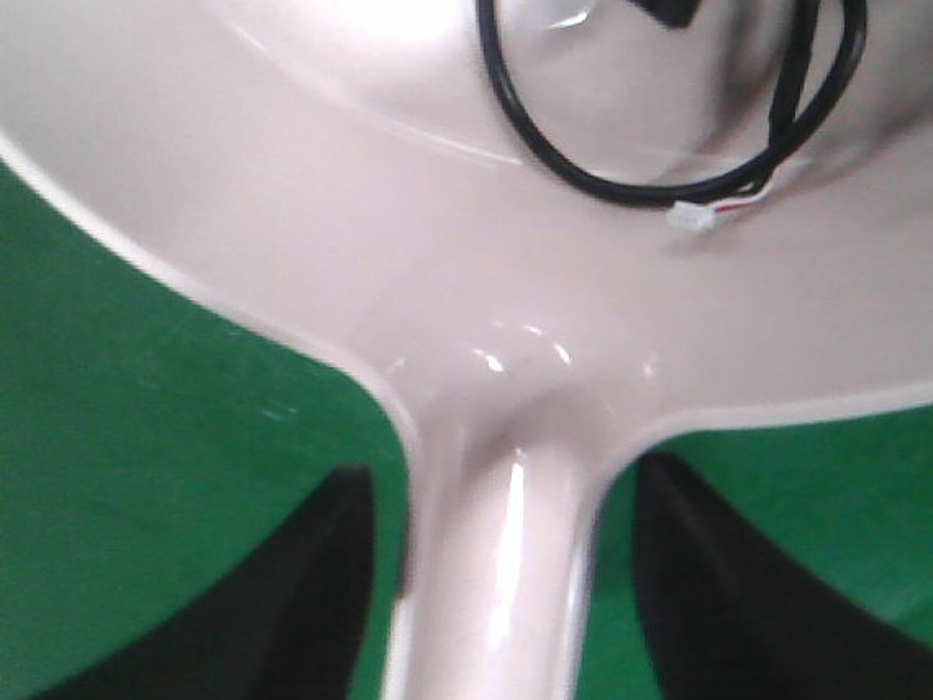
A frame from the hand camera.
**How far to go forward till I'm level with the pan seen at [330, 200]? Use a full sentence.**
To be level with the pan seen at [330, 200], the gripper must still advance 3.1 centimetres.

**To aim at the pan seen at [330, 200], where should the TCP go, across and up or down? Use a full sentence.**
Aiming the tool tip at the pan seen at [330, 200] without moving forward requires 2.8 centimetres left and 4.0 centimetres up.

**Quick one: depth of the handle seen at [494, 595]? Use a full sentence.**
The picture puts the handle seen at [494, 595] at a depth of 11.9 centimetres.

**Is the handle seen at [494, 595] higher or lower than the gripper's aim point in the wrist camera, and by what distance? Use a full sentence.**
In the tool frame, the up-or-down offset from the tool line to the handle seen at [494, 595] is 1.0 centimetres down.

